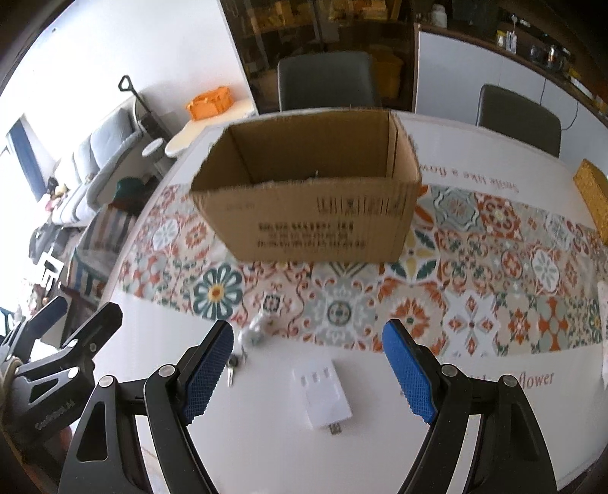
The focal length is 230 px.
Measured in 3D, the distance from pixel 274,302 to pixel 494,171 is 21 inches.
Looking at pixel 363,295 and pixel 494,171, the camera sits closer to pixel 363,295.
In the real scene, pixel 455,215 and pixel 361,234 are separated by 8 inches, point to point.
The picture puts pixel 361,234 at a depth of 10 inches.
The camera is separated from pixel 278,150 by 13 inches.
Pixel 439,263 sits 12 inches from the camera.
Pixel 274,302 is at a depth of 12 inches.
